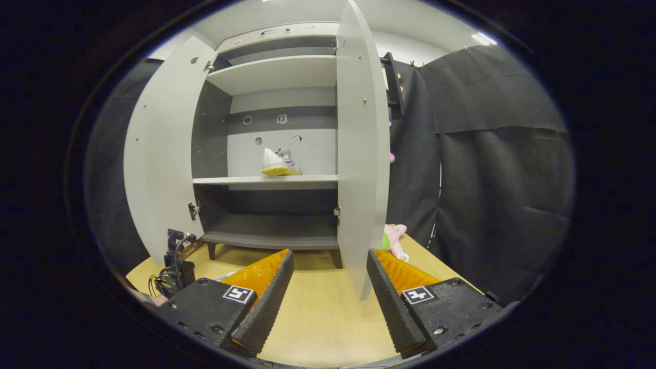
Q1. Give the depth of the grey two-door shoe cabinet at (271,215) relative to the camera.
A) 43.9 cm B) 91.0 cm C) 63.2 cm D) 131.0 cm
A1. C

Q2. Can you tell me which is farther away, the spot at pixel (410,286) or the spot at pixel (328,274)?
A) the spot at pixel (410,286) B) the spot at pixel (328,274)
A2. B

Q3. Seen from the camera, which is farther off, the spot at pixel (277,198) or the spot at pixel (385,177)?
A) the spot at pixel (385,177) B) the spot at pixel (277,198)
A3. B

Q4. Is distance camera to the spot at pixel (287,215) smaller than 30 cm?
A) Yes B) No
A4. B

